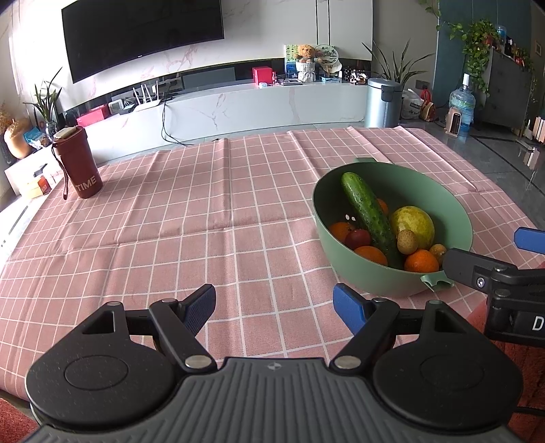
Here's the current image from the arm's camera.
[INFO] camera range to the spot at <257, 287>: 28.3 centimetres
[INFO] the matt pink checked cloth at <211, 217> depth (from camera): 37.6 centimetres
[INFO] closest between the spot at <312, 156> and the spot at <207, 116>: the spot at <312, 156>
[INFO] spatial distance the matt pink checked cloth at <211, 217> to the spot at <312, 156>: 25.8 centimetres
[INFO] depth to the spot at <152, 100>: 153.6 centimetres
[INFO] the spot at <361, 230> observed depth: 27.3 centimetres
